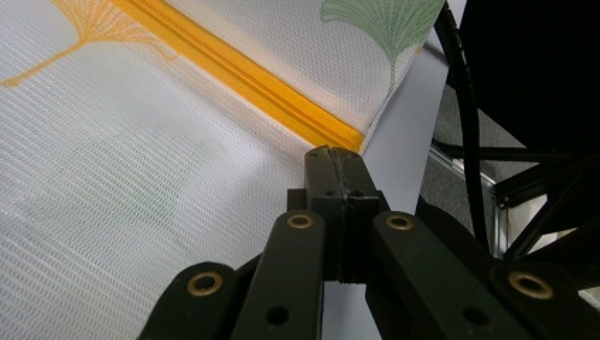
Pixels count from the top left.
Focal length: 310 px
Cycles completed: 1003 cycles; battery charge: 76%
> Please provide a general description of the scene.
A black gripper extends over a white mesh fabric item printed with fan-shaped leaves. An orange zipper runs diagonally across the fabric and ends close to the gripper's tips. The fabric lies on a pale surface, with a grey floor and dark framework visible to the right.
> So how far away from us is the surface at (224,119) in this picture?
0.108 m
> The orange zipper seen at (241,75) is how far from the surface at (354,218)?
0.073 m
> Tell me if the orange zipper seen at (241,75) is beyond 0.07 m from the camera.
yes
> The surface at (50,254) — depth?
0.074 m
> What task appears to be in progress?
The gripper appears to be working at the end of a zipper on a fabric item, possibly to open or close it.
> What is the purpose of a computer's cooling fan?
A cooling fan moves air through a computer to carry heat away from its components.
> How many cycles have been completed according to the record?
According to the record, 1003 cycles have been completed.
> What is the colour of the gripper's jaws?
Black
